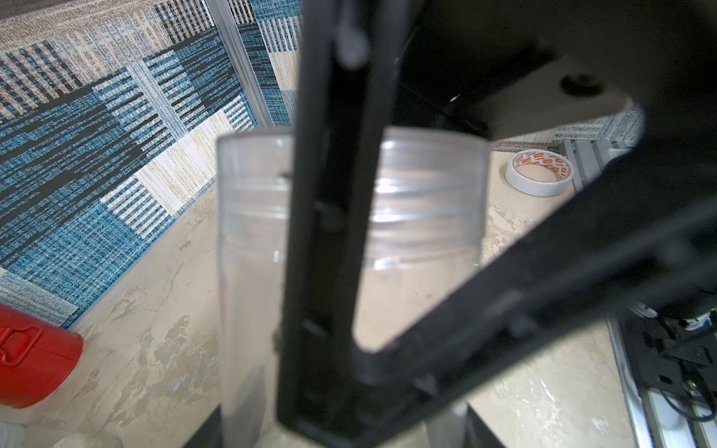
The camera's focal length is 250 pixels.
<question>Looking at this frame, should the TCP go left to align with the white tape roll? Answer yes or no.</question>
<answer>No.</answer>
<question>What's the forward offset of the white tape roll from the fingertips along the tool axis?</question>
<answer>0.313 metres.</answer>
